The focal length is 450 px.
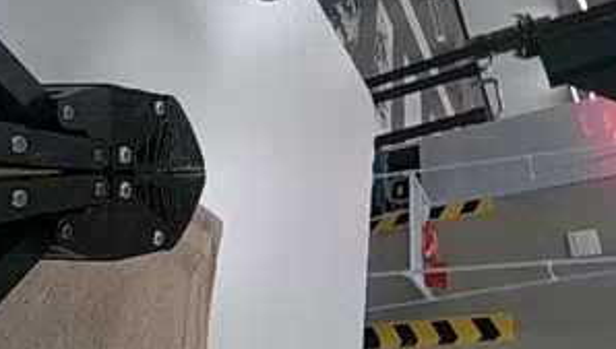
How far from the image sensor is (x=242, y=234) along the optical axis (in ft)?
1.273

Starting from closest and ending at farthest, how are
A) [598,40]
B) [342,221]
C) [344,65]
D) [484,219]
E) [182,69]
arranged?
[182,69] → [342,221] → [344,65] → [598,40] → [484,219]

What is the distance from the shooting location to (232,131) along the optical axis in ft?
1.344

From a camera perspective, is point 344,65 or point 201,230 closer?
point 201,230

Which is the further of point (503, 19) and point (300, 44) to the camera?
point (503, 19)

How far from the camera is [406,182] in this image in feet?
8.398

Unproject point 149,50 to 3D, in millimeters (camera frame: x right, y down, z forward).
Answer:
(-117, -93, 347)

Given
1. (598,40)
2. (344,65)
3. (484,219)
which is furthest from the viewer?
(484,219)

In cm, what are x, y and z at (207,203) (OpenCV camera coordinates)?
(-7.7, 2.3, 36.1)

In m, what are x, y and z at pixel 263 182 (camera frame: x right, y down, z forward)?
(-0.041, 0.008, 0.432)

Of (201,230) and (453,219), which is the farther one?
(453,219)

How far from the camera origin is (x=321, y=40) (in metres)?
0.630

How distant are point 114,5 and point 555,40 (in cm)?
190.3

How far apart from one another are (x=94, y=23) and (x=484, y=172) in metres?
2.187

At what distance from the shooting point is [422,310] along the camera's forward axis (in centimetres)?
208.2

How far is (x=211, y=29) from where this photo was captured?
0.417m

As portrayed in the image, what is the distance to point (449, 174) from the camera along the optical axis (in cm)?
231.3

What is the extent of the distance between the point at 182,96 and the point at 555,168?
210.9cm

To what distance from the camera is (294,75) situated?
536mm

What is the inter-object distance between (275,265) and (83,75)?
0.221 m

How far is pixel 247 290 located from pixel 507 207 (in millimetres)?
2102

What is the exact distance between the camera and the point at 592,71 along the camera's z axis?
1.748 meters

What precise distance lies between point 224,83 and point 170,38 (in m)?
0.064
